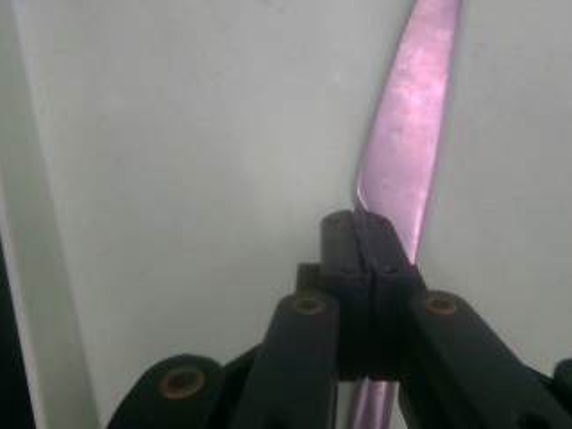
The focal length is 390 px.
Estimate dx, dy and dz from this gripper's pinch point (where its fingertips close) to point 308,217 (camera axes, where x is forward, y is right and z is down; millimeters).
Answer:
(7, -11, -6)

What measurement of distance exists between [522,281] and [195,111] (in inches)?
4.44

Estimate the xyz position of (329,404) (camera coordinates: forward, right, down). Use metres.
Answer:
(0.049, 0.006, 0.024)

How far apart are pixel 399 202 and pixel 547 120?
0.053m

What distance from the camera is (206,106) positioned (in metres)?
0.127

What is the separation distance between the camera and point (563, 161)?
111 mm

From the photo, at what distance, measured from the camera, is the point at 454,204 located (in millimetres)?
114

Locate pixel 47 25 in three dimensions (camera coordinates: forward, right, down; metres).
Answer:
(0.137, -0.080, -0.063)

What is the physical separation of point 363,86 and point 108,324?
10.8 cm

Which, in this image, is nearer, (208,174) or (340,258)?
(340,258)

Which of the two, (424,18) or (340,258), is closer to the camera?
(340,258)

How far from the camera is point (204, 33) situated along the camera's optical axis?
13.0cm

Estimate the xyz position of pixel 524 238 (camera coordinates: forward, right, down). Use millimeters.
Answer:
(110, 71, 7)

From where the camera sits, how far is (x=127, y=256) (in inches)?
4.87

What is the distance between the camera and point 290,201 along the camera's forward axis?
12.0cm

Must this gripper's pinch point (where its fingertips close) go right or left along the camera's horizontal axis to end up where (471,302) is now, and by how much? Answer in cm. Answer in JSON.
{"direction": "right", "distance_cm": 3.6}

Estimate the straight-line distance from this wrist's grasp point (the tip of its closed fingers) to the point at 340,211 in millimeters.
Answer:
9

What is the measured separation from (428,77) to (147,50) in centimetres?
9.2

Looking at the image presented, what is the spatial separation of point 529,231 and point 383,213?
4.4cm

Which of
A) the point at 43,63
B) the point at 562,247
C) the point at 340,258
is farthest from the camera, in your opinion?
the point at 43,63

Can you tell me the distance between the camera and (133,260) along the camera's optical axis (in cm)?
12.3

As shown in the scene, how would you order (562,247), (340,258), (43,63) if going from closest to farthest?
(340,258) < (562,247) < (43,63)

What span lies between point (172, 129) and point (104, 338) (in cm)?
6.7

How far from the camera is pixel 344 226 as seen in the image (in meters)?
0.090

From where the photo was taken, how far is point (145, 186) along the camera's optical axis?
126 mm

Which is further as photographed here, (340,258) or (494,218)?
(494,218)

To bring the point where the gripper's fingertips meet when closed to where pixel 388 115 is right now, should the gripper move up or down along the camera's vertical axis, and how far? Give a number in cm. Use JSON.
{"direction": "up", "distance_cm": 3.7}
